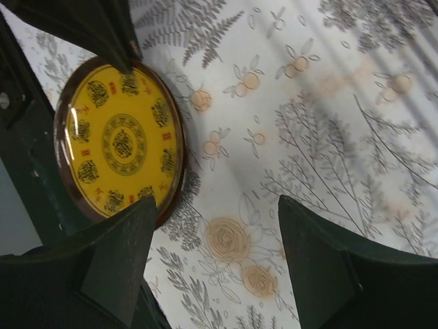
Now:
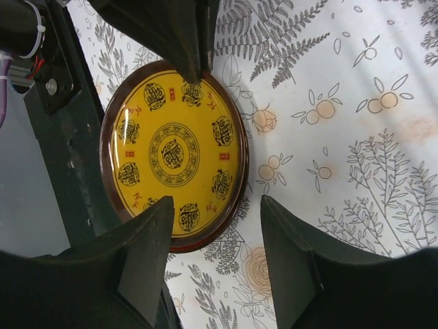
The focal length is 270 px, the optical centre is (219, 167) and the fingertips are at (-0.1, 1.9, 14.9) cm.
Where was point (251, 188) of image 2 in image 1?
[199, 165]
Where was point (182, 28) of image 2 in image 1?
[90, 20]
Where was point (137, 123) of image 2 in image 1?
[87, 122]
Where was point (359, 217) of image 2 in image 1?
[293, 174]
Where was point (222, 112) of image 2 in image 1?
[157, 95]
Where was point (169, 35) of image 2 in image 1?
[85, 29]
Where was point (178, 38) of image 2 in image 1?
[90, 30]
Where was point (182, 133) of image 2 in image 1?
[127, 123]
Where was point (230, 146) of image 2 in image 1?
[169, 125]
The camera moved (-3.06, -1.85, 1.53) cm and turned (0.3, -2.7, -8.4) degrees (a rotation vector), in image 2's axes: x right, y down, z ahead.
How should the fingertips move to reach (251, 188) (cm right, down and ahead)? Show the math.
Same point in image 1: (199, 165)
Lens distortion: small
Without the rotation = (199, 165) rotated by (-0.3, 2.7, 8.4) degrees = (212, 164)
Disparity in x = 212 - 251 = -39 px
Pixels from centre = 212 - 219 = -7 px
Depth = (focal length * move right - pixels from centre * move ahead) / disparity = (270 * (-3.06) - (-7) * 1.53) / (-39) = (-826.2 - (-10.71)) / (-39) = -815.49 / (-39) = 20.9 cm
Right of the camera = (x - centre x) * depth / focal length = (251 - 219) * 20.9 / 270 = 2.5 cm
Down from the camera = (y - centre y) * depth / focal length = (188 - 167) * 20.9 / 270 = 1.6 cm
Offset = (right, down, depth) - fingertips = (2.5, 1.6, 20.9) - (-0.1, 1.9, 14.9) = (2.6, -0.3, 6.0) cm
Would closing now pinch that exact spot? no
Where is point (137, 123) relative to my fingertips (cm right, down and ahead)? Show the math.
Same point in image 1: (87, 122)
Lens distortion: small
Without the rotation = (87, 122) rotated by (-0.3, 2.7, 8.4) degrees = (110, 107)
Disparity in x = 110 - 137 = -27 px
Pixels from centre = 110 - 219 = -109 px
Depth = (focal length * move right - pixels from centre * move ahead) / disparity = (270 * (-3.06) - (-109) * 1.53) / (-27) = (-826.2 - (-166.77)) / (-27) = -659.43 / (-27) = 24.4 cm
Right of the camera = (x - centre x) * depth / focal length = (137 - 219) * 24.4 / 270 = -7.4 cm
Down from the camera = (y - centre y) * depth / focal length = (123 - 167) * 24.4 / 270 = -4.0 cm
Offset = (right, down, depth) - fingertips = (-7.4, -4.0, 24.4) - (-0.1, 1.9, 14.9) = (-7.3, -5.9, 9.5) cm
Would closing now pinch that exact spot? no
